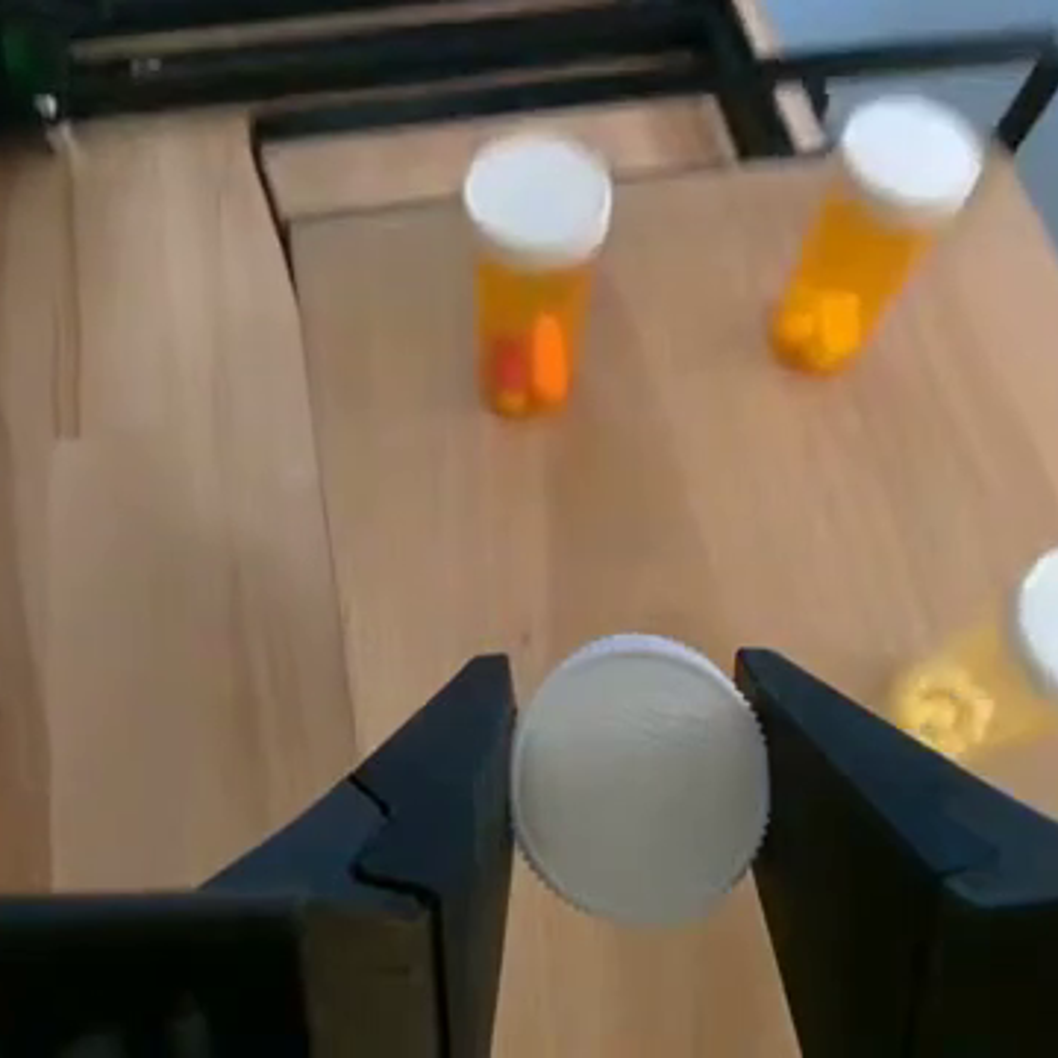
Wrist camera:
Looking at the orange bottle at <536, 189>, how wide is it?

22 mm

Out of the orange bottle at <536, 189> and the white cap at <642, 759>, which one is the farther away?

the orange bottle

